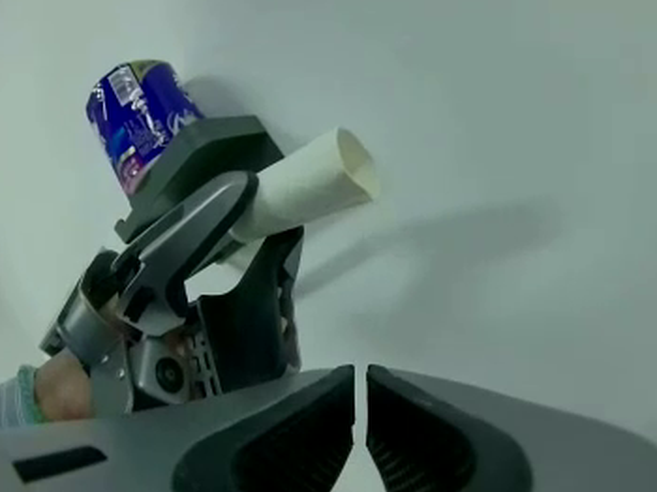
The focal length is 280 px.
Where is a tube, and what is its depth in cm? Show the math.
Pixel: (310, 179)
Edges: (287, 156), (311, 223)
Apparent size = √((311 - 287)² + (223 - 156)²) = 71 px
Physical size ≈ 3.5 cm
Distance from the camera = focal length · physical size / apparent size = 280 · 3.5 / 71 = 13.8 cm
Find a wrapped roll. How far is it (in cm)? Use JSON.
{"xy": [139, 119], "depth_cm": 18.9}
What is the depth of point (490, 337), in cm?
29.3
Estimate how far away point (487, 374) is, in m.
0.31
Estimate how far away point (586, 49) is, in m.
0.17
